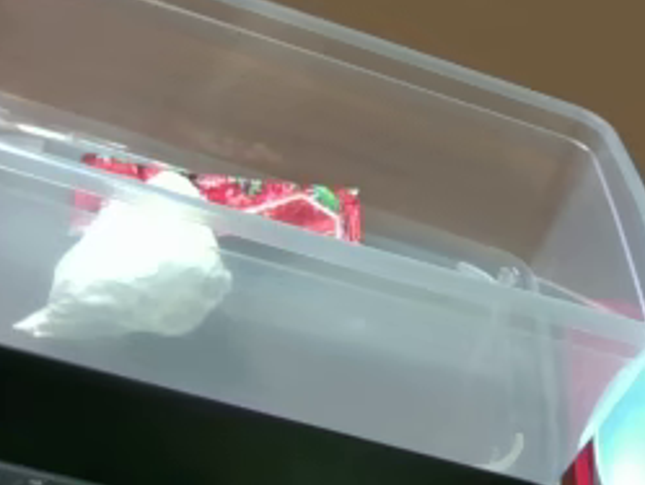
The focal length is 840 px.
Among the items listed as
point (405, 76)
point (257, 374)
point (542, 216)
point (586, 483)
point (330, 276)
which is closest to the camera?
point (330, 276)

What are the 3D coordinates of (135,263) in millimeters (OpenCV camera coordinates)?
(-54, 6, 269)

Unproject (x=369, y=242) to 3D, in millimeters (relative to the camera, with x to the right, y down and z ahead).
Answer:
(26, 0, 443)

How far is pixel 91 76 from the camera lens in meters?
0.43

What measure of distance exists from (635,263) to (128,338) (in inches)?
7.20

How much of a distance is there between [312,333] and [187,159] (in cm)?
19.8

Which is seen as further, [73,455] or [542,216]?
[542,216]

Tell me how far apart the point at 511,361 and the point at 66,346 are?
0.14m

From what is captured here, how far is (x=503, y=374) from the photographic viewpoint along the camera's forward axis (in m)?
0.28

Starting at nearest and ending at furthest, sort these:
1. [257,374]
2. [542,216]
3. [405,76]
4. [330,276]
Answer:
[330,276], [257,374], [405,76], [542,216]

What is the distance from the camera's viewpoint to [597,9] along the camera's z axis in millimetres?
552

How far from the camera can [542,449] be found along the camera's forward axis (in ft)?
0.99

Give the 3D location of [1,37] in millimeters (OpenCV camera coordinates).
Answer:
(-145, -95, 424)

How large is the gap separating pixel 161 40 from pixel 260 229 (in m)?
0.20

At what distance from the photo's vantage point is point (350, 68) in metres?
0.41

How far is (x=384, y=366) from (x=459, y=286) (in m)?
0.04

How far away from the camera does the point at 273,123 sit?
1.404ft

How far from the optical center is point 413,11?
1.891ft

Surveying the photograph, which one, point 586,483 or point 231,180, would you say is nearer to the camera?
point 586,483

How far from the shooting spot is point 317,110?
42.1 cm

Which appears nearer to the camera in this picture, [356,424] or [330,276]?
[330,276]

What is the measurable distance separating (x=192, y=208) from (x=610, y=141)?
0.22m

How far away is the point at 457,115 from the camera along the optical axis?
1.344 ft
